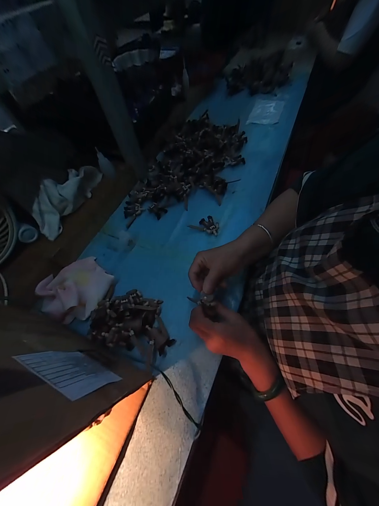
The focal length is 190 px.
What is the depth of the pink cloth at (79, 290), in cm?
42.0
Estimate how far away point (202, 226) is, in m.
0.490
